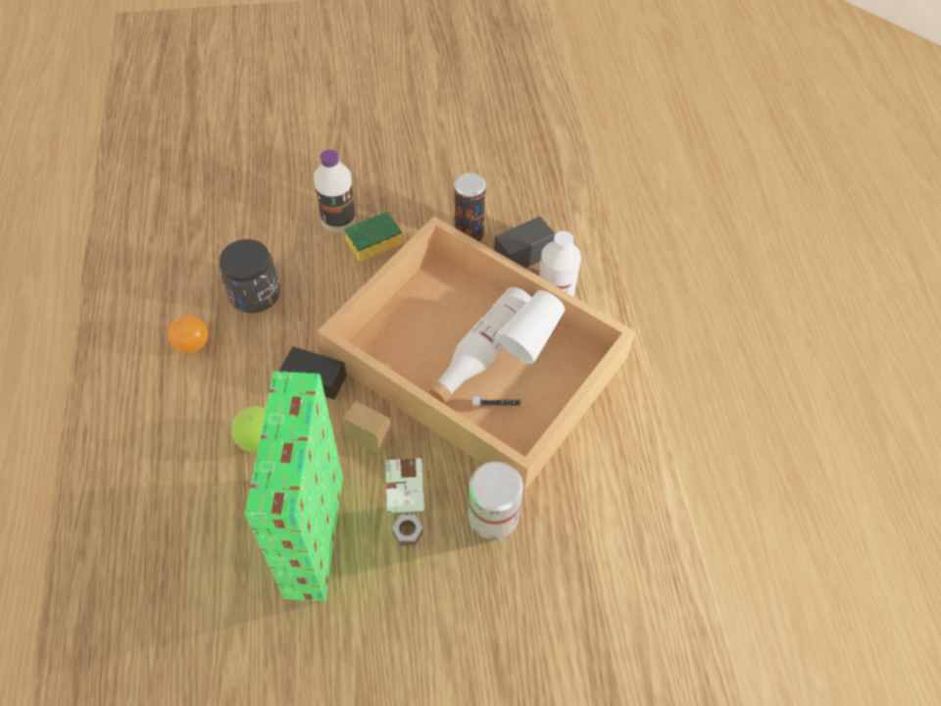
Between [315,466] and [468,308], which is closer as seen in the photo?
[315,466]

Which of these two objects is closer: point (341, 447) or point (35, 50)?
point (341, 447)

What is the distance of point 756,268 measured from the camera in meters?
2.760

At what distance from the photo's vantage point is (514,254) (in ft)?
5.089

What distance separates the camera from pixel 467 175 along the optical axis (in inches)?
60.79

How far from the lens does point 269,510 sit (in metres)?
1.032

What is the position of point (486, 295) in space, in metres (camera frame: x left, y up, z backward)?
(-0.028, 0.098, -1.569)

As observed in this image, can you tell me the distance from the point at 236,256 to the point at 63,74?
2149 mm

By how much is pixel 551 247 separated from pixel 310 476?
588 mm

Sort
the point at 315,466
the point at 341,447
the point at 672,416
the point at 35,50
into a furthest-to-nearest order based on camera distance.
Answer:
the point at 35,50
the point at 672,416
the point at 341,447
the point at 315,466

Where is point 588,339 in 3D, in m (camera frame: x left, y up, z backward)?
(-0.196, 0.022, -1.516)

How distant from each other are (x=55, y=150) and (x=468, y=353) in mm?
2150

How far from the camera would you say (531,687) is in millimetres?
1216

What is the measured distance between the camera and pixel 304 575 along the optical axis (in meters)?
1.189

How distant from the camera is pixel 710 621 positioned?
4.164 feet

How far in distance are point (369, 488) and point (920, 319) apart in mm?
1978

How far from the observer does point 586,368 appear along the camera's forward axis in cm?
149.1
